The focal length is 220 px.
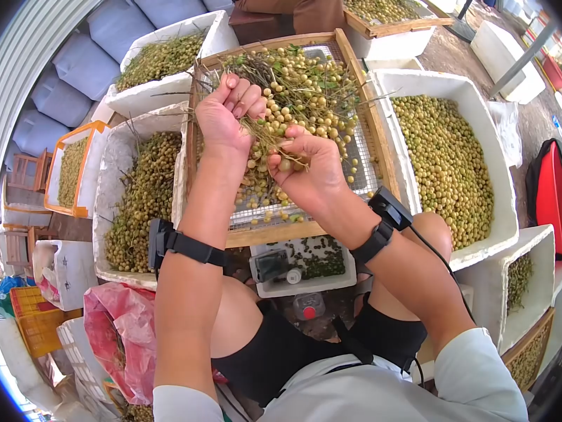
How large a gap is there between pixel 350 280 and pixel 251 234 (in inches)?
13.05

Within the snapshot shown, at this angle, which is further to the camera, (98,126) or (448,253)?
(98,126)

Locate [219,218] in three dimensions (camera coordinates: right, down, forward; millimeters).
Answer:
(-74, 9, 254)

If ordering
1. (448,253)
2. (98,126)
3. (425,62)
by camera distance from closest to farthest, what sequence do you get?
(448,253) → (98,126) → (425,62)

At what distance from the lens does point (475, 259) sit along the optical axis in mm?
378

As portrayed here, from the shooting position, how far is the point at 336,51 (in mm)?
484

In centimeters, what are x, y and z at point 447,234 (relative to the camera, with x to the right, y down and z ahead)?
(28.1, 4.1, 28.3)

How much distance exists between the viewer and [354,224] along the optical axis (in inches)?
10.18

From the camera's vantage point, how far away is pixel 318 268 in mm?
709

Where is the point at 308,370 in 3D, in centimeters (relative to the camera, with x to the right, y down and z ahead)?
(5.5, 32.1, 34.4)

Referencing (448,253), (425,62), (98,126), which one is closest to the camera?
(448,253)

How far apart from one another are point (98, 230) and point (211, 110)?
666 mm

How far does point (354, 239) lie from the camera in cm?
26.2

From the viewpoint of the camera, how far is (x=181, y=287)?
20.7 cm

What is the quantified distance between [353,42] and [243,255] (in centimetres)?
91.7

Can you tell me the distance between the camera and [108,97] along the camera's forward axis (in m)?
0.636

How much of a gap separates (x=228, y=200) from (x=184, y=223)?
0.062 metres

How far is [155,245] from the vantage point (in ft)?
0.798

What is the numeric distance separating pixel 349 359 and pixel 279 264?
447mm

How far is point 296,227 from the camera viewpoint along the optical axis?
0.431m

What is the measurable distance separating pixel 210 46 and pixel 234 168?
65.6cm

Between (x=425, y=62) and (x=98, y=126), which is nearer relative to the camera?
(x=98, y=126)
